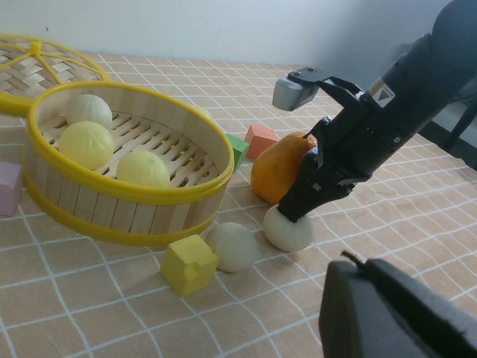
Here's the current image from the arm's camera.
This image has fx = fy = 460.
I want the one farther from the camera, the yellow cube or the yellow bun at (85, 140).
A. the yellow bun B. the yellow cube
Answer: A
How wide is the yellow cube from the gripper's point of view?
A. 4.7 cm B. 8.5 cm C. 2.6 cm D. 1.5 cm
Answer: A
